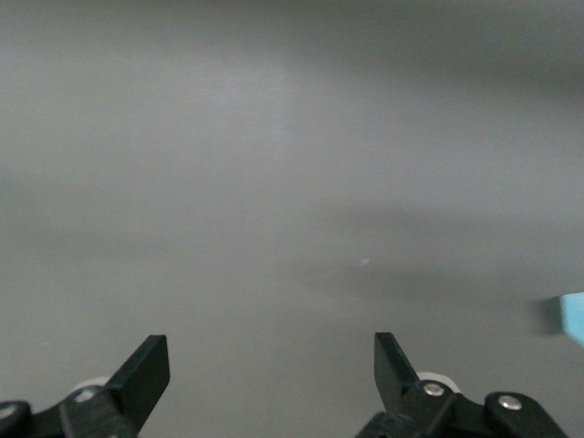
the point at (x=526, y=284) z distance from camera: 49.4 cm
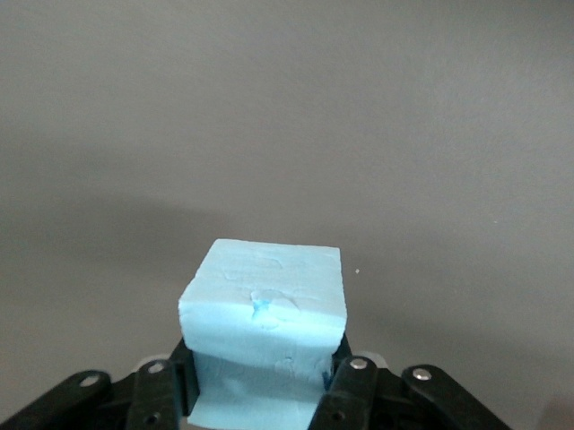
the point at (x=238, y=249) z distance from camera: 15.5 cm
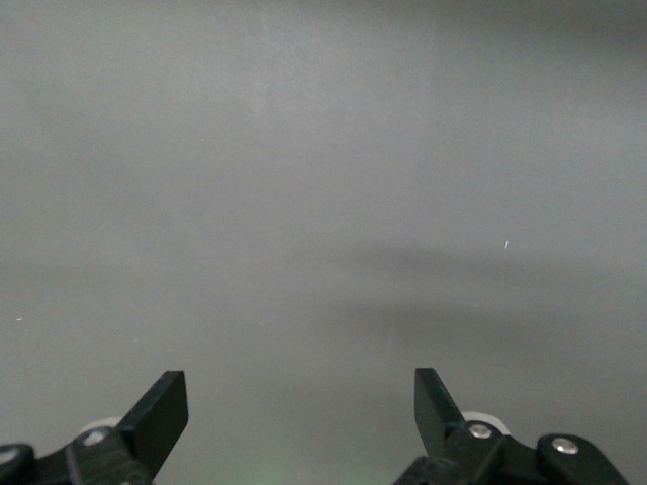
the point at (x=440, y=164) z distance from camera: 49.6 cm
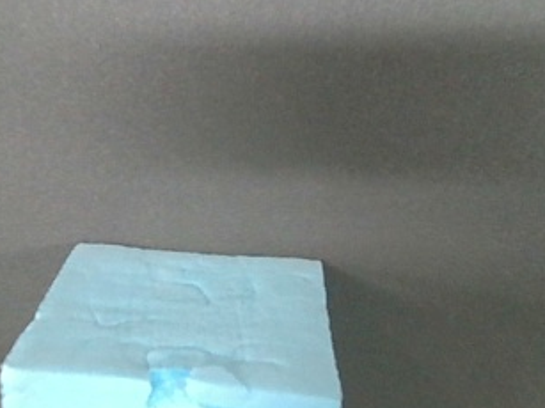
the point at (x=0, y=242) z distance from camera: 16.8 cm
